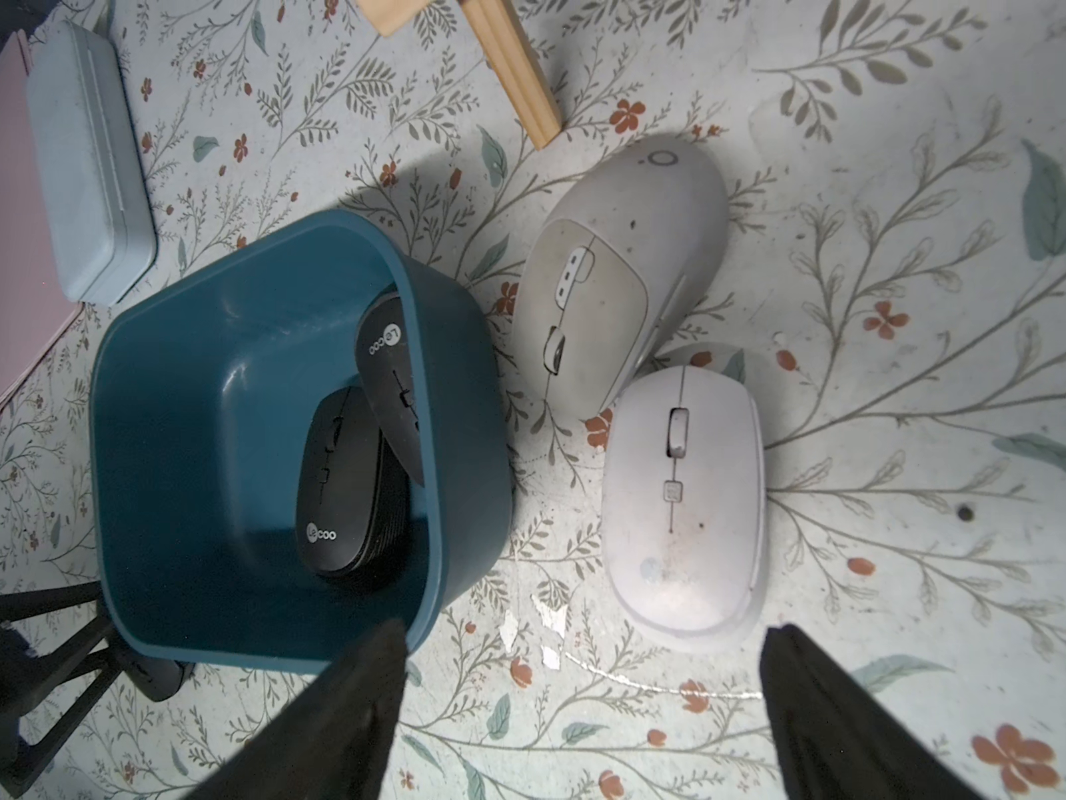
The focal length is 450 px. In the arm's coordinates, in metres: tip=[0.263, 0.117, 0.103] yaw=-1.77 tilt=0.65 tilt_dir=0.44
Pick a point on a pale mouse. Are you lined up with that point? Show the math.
Pale mouse: pixel (685, 498)
Spot straight below the gripper: (666, 559)
Error right in the picture ≈ 0.006 m
Error up in the picture ≈ 0.020 m
Picture right, in the arm's axes = (cos(yaw), sin(yaw)) = (cos(-1.77), sin(-1.77)) = (-0.198, -0.980)
Picture up, in the arm's axes = (-sin(yaw), cos(yaw)) = (0.980, -0.198)
Move = error right × picture right + error up × picture up = 0.006 × (-0.198, -0.980) + 0.020 × (0.980, -0.198) = (0.018, -0.010) m
Target = tip + move = (0.263, 0.117) + (0.018, -0.010) = (0.281, 0.107) m
Length of the move = √(0.018² + (-0.010)²) = 0.021 m
Lined up (within 0.02 m)? 0.021 ≥ 0.02, so no
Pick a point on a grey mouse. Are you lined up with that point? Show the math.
Grey mouse: pixel (618, 278)
Spot straight below the gripper: (666, 559)
Error right in the picture ≈ -0.014 m
Error up in the picture ≈ 0.089 m
Picture right, in the arm's axes = (cos(yaw), sin(yaw)) = (cos(-1.77), sin(-1.77)) = (-0.198, -0.980)
Picture up, in the arm's axes = (-sin(yaw), cos(yaw)) = (0.980, -0.198)
Move = error right × picture right + error up × picture up = -0.014 × (-0.198, -0.980) + 0.089 × (0.980, -0.198) = (0.090, -0.004) m
Target = tip + move = (0.263, 0.117) + (0.090, -0.004) = (0.353, 0.113) m
Length of the move = √(0.090² + (-0.004)²) = 0.090 m
Lined up (within 0.02 m)? 0.090 ≥ 0.02, so no
